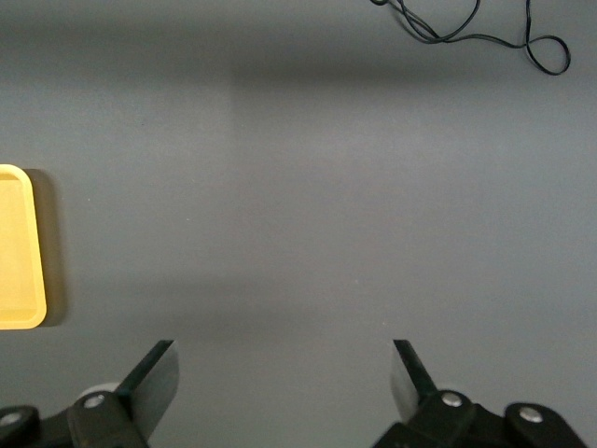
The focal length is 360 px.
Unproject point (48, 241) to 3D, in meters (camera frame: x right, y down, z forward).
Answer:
(-0.420, 0.026, 0.593)

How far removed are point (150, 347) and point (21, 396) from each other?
0.251 metres

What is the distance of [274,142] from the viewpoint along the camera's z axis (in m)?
0.569

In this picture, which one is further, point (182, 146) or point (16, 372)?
point (16, 372)

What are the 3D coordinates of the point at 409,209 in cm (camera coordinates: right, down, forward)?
(17.6, -2.6, 58.2)

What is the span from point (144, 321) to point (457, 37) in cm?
68.0

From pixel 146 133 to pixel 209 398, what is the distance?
0.460 m

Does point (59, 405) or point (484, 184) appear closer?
point (484, 184)

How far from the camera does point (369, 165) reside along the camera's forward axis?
573 millimetres

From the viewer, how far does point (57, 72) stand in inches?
21.91

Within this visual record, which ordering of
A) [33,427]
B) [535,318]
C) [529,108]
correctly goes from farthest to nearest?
[535,318]
[529,108]
[33,427]

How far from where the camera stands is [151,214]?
0.586 metres

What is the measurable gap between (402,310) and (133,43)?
0.604 meters

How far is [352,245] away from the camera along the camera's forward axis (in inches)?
23.27

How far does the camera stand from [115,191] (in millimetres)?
581

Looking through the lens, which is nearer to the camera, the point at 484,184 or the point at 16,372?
the point at 484,184

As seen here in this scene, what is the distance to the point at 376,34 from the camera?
54.5 centimetres

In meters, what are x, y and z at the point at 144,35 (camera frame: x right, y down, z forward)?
(-0.240, -0.290, 0.548)

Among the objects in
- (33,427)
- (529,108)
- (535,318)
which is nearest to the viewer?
(33,427)

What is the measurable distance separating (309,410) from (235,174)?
428 mm

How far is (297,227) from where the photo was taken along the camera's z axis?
0.588 m

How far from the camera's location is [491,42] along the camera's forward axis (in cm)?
54.5

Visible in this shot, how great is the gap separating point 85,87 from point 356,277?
1.729 feet
